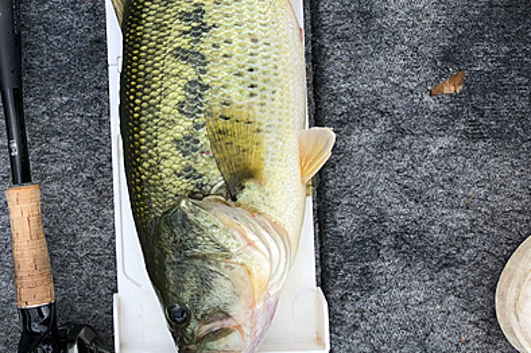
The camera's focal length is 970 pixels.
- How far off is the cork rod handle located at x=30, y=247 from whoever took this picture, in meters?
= 0.694
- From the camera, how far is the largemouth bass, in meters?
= 0.654
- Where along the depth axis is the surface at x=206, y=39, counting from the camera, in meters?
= 0.657
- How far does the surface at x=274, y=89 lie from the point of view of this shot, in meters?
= 0.666
